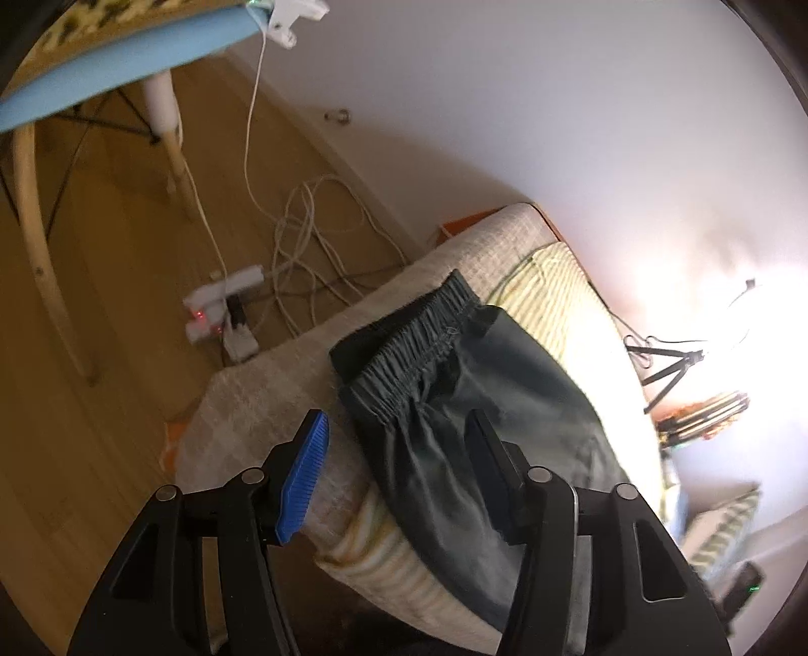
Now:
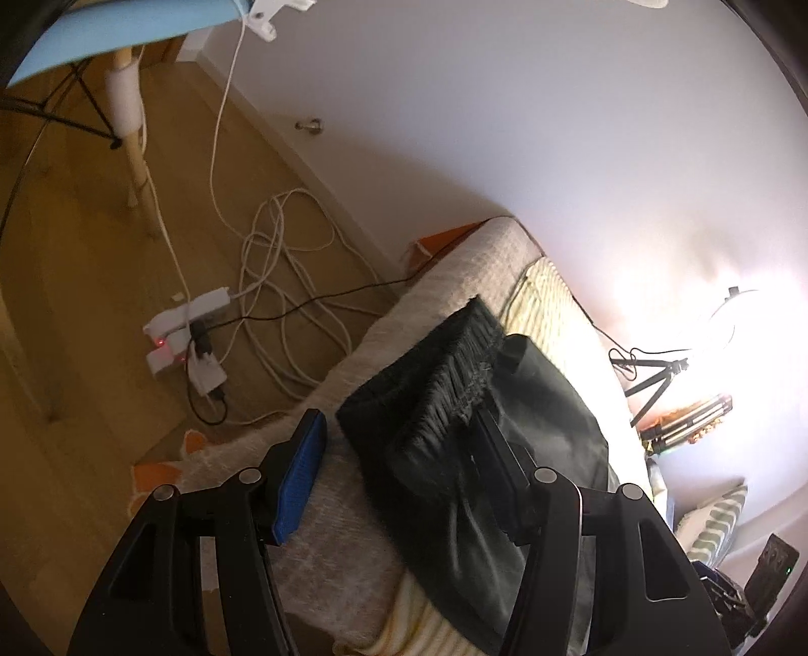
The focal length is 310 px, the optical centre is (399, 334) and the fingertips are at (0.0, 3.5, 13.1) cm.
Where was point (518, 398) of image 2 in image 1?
[491, 365]
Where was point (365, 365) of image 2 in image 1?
[364, 314]
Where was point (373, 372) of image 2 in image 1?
[368, 321]
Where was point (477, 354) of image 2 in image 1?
[445, 319]
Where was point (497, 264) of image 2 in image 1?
[500, 245]
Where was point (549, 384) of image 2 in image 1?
[523, 354]
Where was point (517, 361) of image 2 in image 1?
[485, 328]
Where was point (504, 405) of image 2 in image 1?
[472, 368]
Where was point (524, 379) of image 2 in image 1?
[495, 346]
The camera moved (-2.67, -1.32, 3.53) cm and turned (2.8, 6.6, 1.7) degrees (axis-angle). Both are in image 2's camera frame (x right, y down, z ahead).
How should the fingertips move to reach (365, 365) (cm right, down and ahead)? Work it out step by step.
In image 1: (364, 314)
Lens distortion: small
With the camera's turn undone = (364, 314) rotated by (-2.8, -6.6, -1.7) degrees = (327, 331)
Disparity in x = 327 - 365 = -38 px
Pixels from centre = 327 - 399 = -72 px
Depth = (focal length × move right - pixels from centre × move ahead) / disparity = (310 × (-2.67) - (-72) × 3.53) / (-38) = (-827.7 - (-254.16)) / (-38) = -573.54 / (-38) = 15.1 cm
Right of the camera = (x - centre x) × depth / focal length = (365 - 399) × 15.1 / 310 = -1.7 cm
Down from the camera = (y - centre y) × depth / focal length = (365 - 334) × 15.1 / 310 = 1.5 cm
Offset = (right, down, depth) - fingertips = (-1.7, 1.5, 15.1) - (0.0, 3.5, 13.1) = (-1.7, -2.0, 2.0) cm
Is that point where the fingertips would close? no
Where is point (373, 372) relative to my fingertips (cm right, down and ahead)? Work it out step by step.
In image 1: (368, 321)
Lens distortion: small
With the camera's turn undone = (368, 321) rotated by (-2.8, -6.6, -1.7) degrees = (331, 338)
Disparity in x = 331 - 373 = -42 px
Pixels from centre = 331 - 399 = -68 px
Depth = (focal length × move right - pixels from centre × move ahead) / disparity = (310 × (-2.67) - (-68) × 3.53) / (-42) = (-827.7 - (-240.04)) / (-42) = -587.66 / (-42) = 14.0 cm
Right of the camera = (x - centre x) × depth / focal length = (373 - 399) × 14.0 / 310 = -1.2 cm
Down from the camera = (y - centre y) × depth / focal length = (372 - 334) × 14.0 / 310 = 1.7 cm
Offset = (right, down, depth) - fingertips = (-1.2, 1.7, 14.0) - (0.0, 3.5, 13.1) = (-1.2, -1.8, 0.9) cm
Is that point where the fingertips would close? maybe
